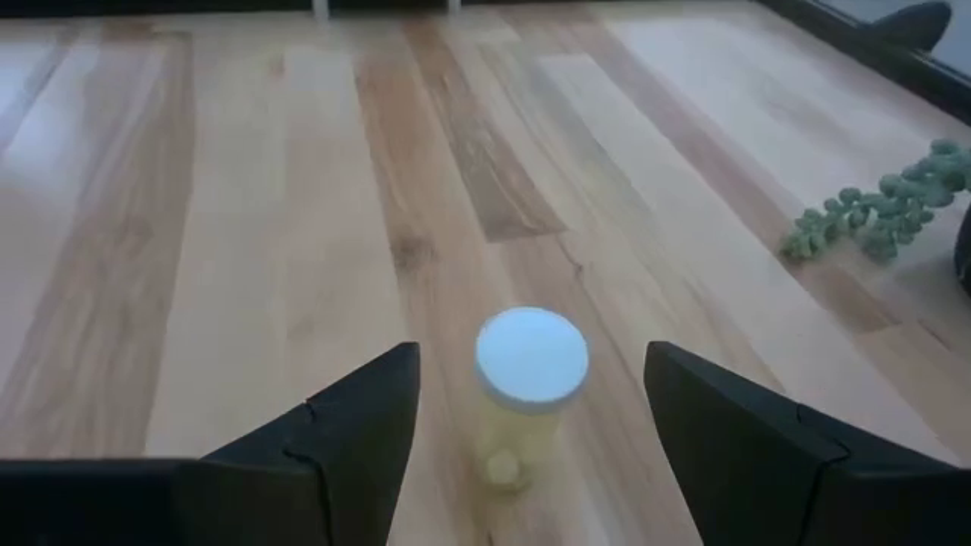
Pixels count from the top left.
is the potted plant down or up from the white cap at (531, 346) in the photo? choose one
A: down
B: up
B: up
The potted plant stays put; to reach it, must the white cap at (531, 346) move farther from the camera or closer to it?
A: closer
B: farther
B: farther
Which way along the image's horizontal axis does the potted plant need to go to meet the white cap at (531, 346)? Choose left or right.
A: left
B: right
A: left
